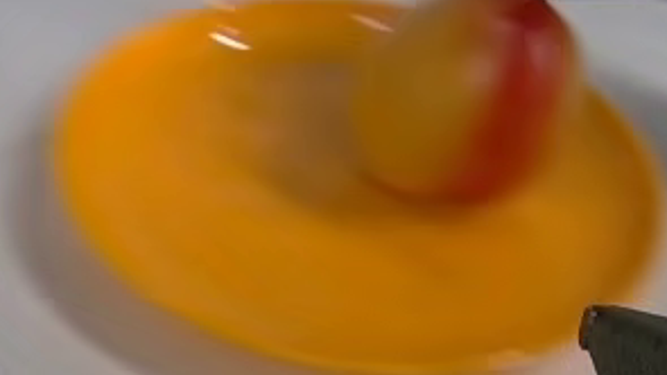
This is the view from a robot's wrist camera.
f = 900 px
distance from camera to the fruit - 25.7 cm
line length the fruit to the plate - 8.0 cm
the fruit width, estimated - 7.3 cm
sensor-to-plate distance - 29.0 cm
